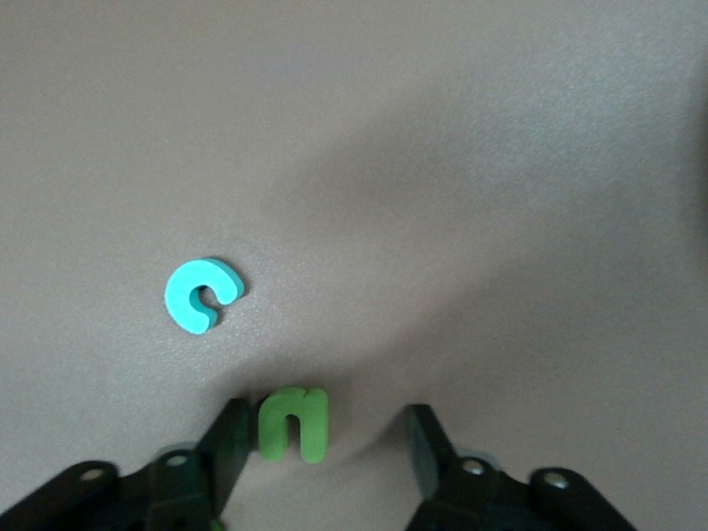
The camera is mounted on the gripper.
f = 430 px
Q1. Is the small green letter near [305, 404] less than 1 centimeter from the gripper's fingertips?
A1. Nope

